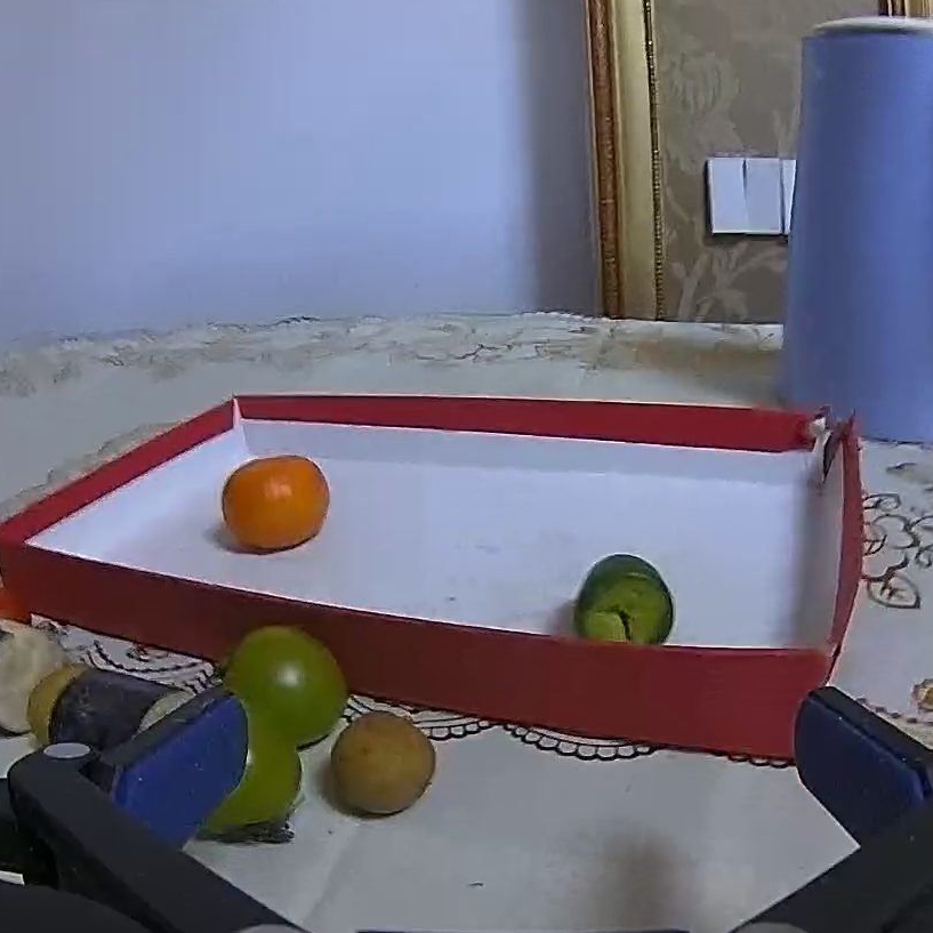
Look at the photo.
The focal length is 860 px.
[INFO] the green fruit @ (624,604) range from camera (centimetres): 25.3
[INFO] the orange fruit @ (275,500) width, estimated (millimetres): 44
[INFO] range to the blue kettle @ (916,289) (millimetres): 403
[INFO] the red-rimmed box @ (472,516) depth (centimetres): 36.5
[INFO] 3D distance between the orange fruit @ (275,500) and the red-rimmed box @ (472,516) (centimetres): 8.4
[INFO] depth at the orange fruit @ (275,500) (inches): 13.1
